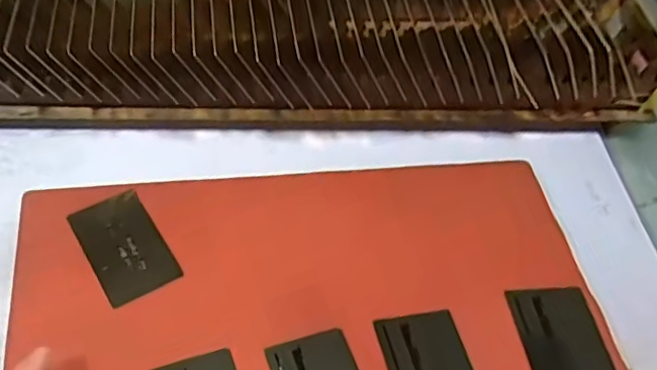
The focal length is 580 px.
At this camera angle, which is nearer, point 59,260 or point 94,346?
point 94,346

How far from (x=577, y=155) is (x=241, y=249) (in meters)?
0.289

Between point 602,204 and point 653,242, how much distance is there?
0.042m

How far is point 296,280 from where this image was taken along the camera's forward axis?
400 mm

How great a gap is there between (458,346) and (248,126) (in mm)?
231

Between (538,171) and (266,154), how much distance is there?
21.3cm

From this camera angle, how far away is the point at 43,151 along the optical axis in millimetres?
436

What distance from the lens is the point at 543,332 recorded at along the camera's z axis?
15.61 inches

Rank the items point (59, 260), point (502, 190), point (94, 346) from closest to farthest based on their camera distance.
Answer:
point (94, 346), point (59, 260), point (502, 190)

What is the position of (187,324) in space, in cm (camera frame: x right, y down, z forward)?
(-9.2, 9.1, 36.3)

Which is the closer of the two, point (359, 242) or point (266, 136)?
point (359, 242)

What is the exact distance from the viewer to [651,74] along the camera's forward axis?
501 mm

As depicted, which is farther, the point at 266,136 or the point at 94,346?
the point at 266,136

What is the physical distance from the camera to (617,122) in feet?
1.751

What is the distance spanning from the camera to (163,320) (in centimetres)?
36.0

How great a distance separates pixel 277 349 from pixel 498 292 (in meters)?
0.160

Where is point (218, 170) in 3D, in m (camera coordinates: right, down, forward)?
(-0.087, -0.011, 0.451)

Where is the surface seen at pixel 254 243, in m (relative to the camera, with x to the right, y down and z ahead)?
(-0.054, 0.042, 0.410)

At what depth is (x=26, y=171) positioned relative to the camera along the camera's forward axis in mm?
420

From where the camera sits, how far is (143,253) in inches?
15.21

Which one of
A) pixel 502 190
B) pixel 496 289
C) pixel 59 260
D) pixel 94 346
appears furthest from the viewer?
pixel 502 190

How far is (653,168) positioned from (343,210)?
0.272 metres

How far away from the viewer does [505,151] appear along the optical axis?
51.3 centimetres
